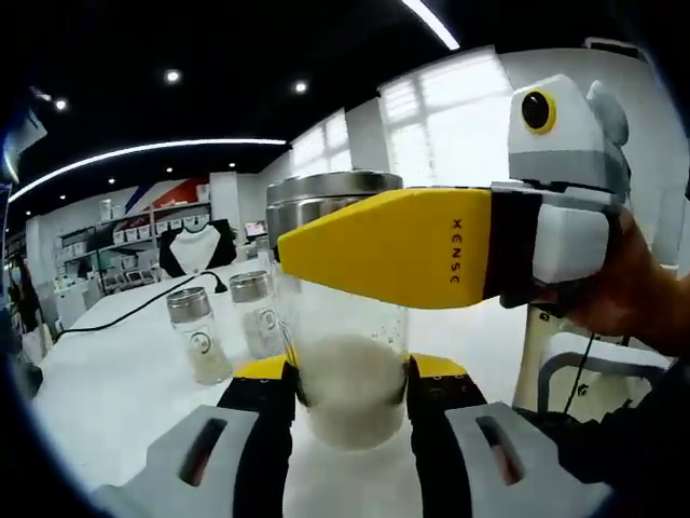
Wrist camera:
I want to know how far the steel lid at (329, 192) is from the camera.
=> About 6 cm
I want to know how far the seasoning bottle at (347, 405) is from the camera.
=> About 8 cm
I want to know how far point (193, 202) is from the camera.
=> About 395 cm
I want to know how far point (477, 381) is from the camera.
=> About 14 cm
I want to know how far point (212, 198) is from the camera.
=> About 425 cm
